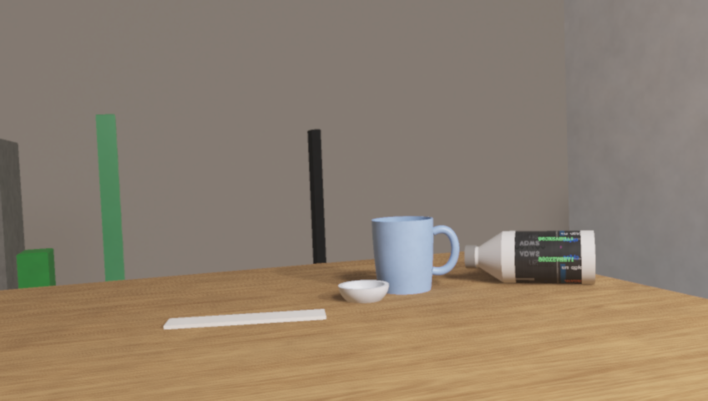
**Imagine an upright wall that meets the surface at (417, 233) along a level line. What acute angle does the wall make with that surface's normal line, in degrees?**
89

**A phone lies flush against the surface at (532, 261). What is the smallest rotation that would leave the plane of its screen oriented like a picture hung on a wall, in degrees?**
2

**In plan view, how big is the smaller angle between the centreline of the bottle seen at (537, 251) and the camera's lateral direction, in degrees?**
17

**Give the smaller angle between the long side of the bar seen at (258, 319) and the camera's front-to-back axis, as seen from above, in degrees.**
84

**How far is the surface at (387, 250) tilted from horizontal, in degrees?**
87

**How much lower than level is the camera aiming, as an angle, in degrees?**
3

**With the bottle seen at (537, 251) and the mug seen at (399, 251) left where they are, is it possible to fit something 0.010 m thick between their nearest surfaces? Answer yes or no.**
Yes.

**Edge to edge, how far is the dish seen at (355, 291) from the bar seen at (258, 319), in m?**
0.046

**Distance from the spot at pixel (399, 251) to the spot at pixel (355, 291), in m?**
0.079

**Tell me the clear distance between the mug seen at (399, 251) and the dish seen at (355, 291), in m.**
0.011

